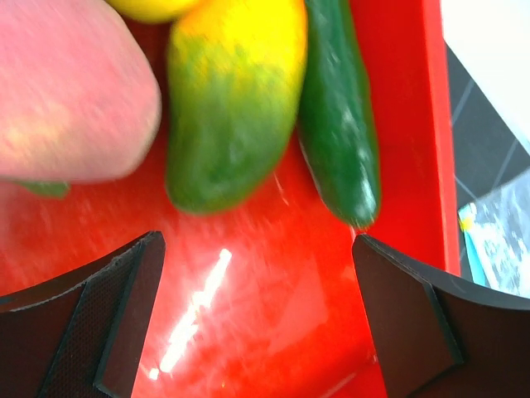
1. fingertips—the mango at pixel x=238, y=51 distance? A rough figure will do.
Around 0.08 metres.
